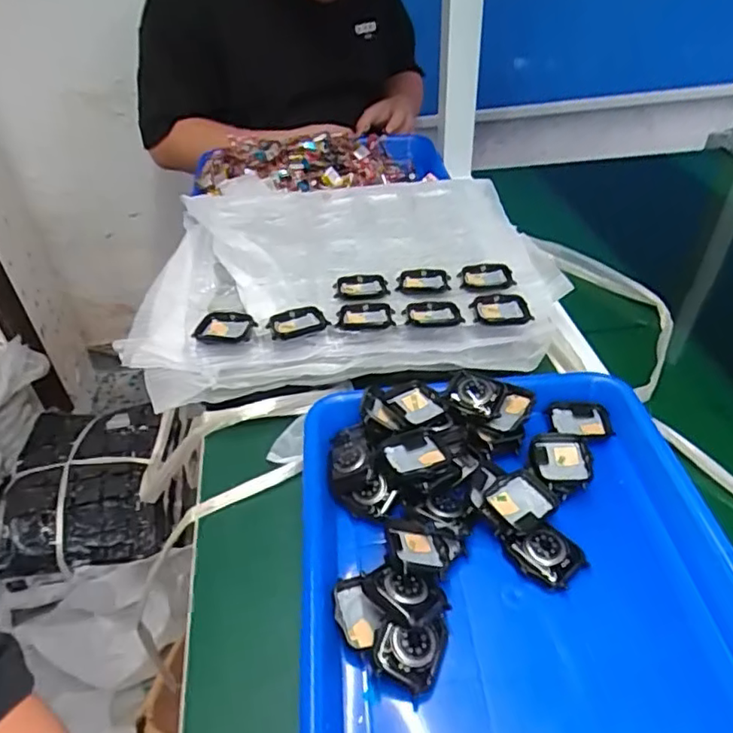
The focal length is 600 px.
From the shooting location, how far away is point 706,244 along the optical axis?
0.909 metres

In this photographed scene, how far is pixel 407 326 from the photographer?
48.8 centimetres

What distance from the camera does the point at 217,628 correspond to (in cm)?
35.8

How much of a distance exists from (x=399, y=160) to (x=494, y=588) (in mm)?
604

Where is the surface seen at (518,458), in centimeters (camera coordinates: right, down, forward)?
(10.8, 6.5, 42.4)

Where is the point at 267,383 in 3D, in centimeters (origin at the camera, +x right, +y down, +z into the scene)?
(-8.1, 1.4, 48.6)

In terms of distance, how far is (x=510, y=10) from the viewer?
1.025m

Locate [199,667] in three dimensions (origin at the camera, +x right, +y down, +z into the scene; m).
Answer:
(-0.095, 0.172, 0.342)

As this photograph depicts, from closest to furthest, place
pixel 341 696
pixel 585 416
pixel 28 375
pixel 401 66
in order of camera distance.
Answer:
pixel 341 696 < pixel 585 416 < pixel 401 66 < pixel 28 375

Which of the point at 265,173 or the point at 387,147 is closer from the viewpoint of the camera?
the point at 265,173

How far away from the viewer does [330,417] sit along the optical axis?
0.455 meters

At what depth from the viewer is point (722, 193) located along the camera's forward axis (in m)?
0.860

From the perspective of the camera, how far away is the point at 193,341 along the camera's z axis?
19.21 inches

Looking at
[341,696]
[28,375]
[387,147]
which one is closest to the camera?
[341,696]

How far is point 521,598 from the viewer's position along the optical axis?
0.356 meters

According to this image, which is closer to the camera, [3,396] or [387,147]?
[387,147]

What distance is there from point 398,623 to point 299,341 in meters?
0.234

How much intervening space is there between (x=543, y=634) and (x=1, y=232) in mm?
1306

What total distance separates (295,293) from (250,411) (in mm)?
121

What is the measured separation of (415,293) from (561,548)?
244mm

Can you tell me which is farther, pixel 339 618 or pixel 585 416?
pixel 585 416

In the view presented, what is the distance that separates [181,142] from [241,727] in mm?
817

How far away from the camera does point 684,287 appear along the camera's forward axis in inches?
37.51
